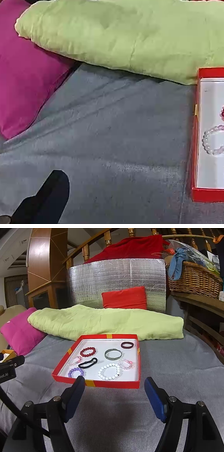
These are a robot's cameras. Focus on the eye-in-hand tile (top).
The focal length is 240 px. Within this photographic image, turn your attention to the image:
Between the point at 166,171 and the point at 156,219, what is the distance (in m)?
0.071

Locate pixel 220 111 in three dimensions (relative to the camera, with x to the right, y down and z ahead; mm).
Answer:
(174, 0, 352)

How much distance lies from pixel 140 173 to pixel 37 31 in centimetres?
36.3

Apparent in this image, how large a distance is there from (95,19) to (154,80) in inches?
6.96

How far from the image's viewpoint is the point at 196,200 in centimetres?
24.8

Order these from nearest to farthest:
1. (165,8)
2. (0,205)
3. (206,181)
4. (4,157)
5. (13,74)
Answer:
(206,181)
(0,205)
(4,157)
(13,74)
(165,8)

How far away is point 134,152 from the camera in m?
0.339

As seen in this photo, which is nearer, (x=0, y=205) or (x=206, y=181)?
(x=206, y=181)

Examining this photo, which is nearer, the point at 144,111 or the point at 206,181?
the point at 206,181

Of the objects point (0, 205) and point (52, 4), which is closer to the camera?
point (0, 205)

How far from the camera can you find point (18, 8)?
24.17 inches

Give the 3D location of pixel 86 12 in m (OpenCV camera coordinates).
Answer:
(-0.060, -0.214, 0.481)

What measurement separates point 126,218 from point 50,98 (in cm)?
33.8

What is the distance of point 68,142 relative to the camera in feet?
1.271

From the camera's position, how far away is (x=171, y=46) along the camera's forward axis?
419mm

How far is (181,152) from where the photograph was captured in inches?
12.53

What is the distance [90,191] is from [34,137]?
0.561 feet

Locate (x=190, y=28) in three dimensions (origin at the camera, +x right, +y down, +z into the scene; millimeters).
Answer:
(153, -168, 433)

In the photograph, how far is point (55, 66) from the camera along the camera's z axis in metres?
0.531

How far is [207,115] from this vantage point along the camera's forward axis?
35.4 cm

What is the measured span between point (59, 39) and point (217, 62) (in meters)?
0.320

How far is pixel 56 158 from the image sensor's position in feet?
1.200

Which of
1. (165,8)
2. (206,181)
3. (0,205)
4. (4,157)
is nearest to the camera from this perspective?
(206,181)
